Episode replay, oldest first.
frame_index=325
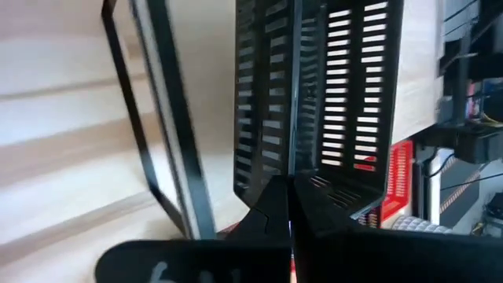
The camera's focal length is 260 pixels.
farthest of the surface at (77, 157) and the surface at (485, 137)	the surface at (485, 137)
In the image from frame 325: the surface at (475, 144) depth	21.7 inches
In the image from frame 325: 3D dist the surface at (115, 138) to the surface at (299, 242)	10.7 inches
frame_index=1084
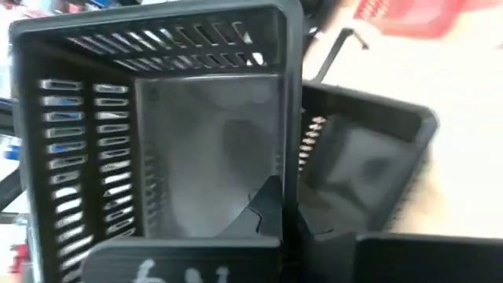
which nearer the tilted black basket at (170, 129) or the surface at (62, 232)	the surface at (62, 232)
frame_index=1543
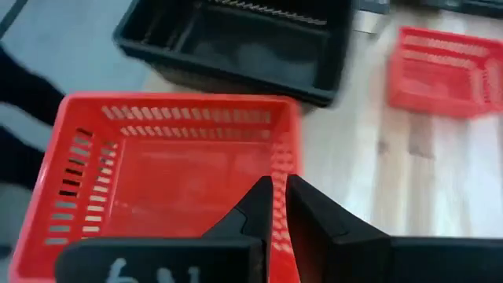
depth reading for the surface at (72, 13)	56.6 inches
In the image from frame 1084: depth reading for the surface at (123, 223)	6.6 inches
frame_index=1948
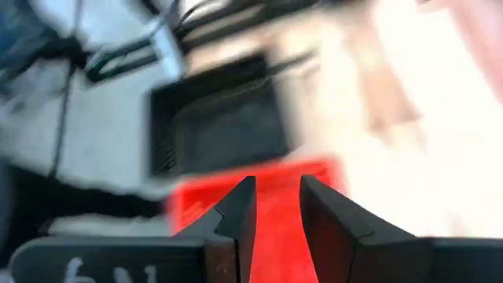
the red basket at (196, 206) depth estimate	10.3 inches
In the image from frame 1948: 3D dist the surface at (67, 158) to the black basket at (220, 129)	73.0 inches
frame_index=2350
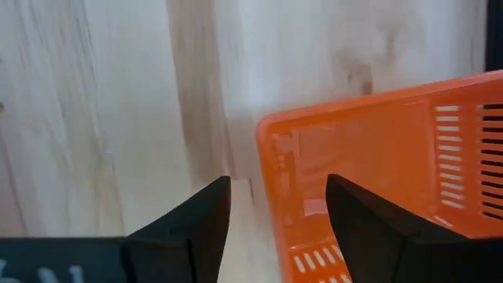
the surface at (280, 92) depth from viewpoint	6.4 inches
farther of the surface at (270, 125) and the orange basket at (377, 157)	the orange basket at (377, 157)
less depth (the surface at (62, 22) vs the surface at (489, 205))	the surface at (62, 22)
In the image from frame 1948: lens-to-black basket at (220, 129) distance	11.5 inches
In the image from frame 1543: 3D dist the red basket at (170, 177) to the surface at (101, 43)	54.5 inches
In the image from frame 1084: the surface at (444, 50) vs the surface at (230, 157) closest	the surface at (230, 157)
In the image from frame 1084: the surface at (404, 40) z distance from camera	13.7 inches
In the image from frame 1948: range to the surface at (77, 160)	65.1 inches
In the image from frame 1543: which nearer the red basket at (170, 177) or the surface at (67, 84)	the red basket at (170, 177)
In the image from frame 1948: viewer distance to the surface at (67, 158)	66.5 inches
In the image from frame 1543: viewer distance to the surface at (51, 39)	54.2 inches
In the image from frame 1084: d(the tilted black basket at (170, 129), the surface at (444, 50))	13.3 inches
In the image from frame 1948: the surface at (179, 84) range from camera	11.1 inches
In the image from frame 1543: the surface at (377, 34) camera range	16.8 inches
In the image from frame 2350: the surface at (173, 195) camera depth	6.2 inches
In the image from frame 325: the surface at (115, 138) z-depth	11.2 inches
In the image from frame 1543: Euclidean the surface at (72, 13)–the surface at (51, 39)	7.8 inches
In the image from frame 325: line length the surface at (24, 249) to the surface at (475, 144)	30.9 inches
